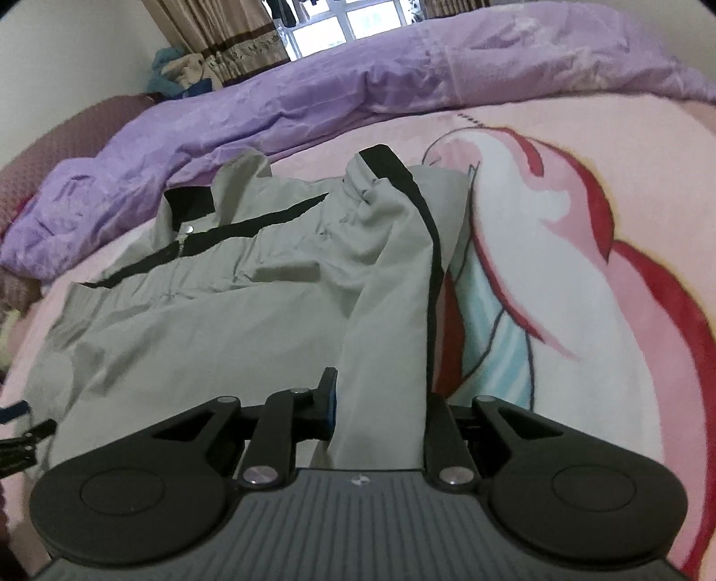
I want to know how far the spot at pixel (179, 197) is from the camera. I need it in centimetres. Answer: 35.5 centimeters
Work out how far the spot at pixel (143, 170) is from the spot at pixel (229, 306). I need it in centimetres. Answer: 67.7 centimeters
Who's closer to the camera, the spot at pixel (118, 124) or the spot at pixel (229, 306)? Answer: the spot at pixel (229, 306)
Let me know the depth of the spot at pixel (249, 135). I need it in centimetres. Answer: 46.4 centimeters
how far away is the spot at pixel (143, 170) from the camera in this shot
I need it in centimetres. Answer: 62.9 centimeters
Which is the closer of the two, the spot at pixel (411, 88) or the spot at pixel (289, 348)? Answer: the spot at pixel (289, 348)
